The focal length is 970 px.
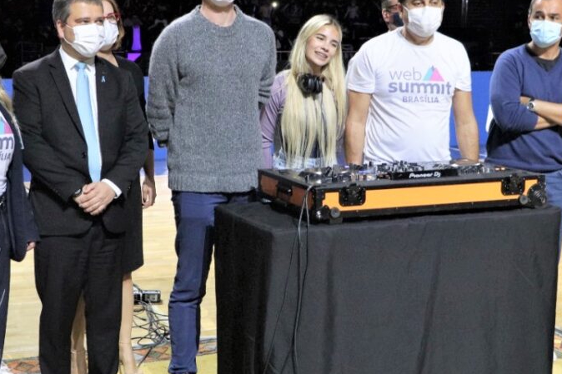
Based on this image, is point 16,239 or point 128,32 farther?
point 128,32

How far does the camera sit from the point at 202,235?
373 cm

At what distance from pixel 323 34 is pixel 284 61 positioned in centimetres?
1008

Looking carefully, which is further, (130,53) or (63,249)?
(130,53)

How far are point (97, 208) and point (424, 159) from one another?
4.40ft

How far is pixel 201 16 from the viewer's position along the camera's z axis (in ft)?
12.1

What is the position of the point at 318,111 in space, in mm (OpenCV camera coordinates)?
(165, -330, 4216)

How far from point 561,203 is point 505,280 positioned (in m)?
1.01

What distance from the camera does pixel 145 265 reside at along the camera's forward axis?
6112 mm

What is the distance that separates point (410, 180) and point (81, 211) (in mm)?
1207

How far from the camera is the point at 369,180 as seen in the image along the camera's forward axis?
323 cm

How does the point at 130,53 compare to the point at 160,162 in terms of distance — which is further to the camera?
the point at 130,53

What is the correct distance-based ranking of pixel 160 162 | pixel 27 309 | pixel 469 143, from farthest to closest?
pixel 160 162 → pixel 27 309 → pixel 469 143

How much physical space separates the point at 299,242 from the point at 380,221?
312 millimetres

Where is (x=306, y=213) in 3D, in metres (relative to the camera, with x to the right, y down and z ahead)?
(0.08, 0.09, 3.15)

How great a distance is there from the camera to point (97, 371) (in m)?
3.76

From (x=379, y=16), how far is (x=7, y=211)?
45.1ft

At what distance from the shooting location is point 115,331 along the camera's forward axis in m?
3.75

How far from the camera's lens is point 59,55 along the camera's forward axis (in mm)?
3552

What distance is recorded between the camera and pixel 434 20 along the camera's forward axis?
12.5 ft

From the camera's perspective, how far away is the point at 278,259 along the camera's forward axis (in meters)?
3.08

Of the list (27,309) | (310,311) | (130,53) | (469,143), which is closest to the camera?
(310,311)

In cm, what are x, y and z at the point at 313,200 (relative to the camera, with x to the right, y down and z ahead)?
(10, 4, 314)
